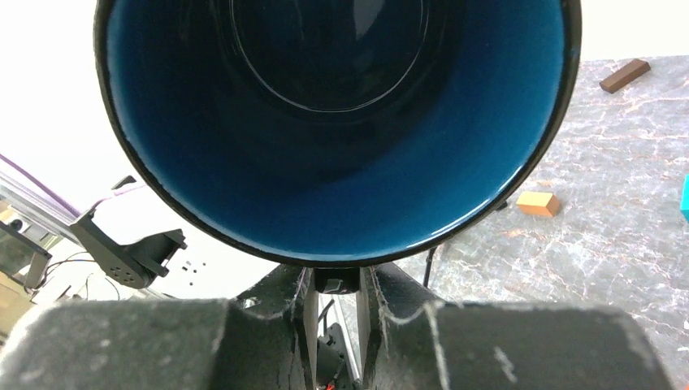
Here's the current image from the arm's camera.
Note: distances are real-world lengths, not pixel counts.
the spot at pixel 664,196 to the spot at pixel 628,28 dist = 36.5 cm
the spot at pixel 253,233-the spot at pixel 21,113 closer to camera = the spot at pixel 253,233
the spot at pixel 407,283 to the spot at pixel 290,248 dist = 3.1 cm
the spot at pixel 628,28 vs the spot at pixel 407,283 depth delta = 51.2 cm
